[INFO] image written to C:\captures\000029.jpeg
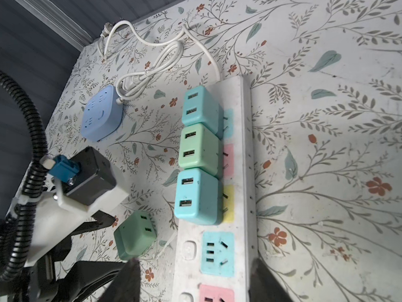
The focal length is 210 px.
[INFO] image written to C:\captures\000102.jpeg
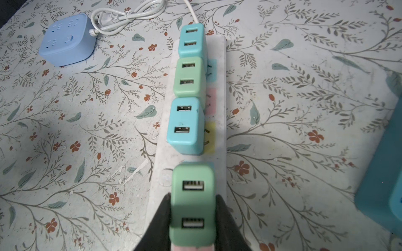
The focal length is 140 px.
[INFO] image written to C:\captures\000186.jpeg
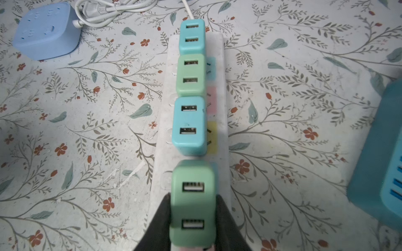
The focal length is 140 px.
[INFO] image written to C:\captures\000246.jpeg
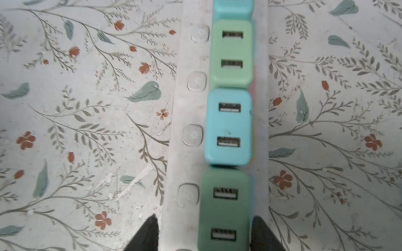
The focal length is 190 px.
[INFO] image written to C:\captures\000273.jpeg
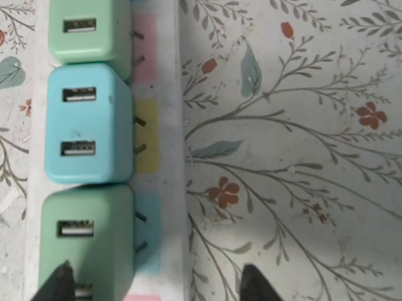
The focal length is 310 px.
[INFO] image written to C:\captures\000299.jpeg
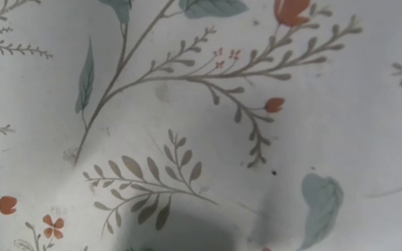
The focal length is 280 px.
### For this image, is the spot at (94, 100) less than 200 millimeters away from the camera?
yes

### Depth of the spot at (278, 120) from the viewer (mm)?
106 millimeters

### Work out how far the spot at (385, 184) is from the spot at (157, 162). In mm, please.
78 millimeters

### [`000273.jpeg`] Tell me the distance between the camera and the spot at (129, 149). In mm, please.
123 millimeters

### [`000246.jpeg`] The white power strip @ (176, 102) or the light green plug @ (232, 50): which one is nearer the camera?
the light green plug

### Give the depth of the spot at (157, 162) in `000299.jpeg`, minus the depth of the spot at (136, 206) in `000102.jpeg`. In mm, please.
-60 millimeters

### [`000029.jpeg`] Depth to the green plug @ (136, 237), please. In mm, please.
265 millimeters

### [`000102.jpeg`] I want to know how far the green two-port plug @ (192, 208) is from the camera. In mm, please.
77 millimeters

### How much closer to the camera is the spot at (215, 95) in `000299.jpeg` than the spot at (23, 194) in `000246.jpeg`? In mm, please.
69 millimeters

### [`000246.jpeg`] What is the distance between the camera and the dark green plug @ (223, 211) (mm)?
94 millimeters

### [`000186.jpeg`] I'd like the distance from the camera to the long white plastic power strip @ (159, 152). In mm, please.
151 millimeters

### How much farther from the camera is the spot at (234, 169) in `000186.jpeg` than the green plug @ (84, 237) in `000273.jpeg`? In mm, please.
61 millimeters

